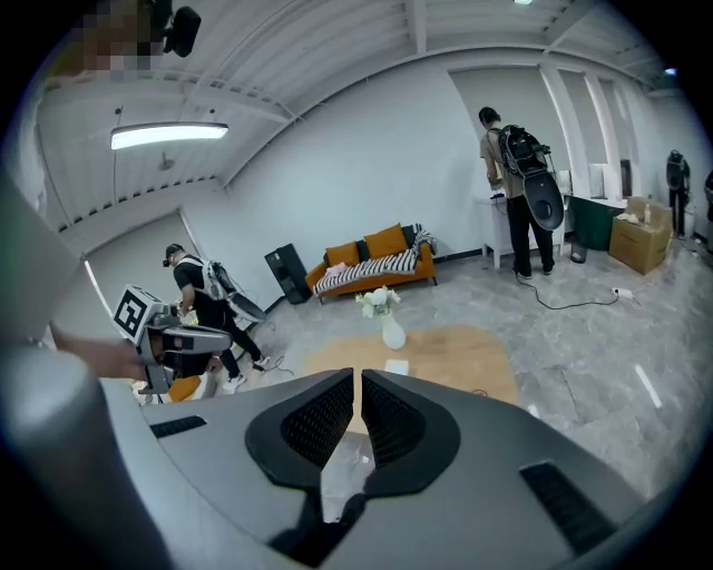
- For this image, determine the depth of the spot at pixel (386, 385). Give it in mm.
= 80
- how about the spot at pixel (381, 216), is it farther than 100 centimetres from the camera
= yes
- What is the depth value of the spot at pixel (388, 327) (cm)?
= 70.2
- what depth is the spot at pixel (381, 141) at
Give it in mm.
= 1648
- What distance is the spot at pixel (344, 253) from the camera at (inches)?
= 91.4
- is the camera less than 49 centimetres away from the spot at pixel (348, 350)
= no
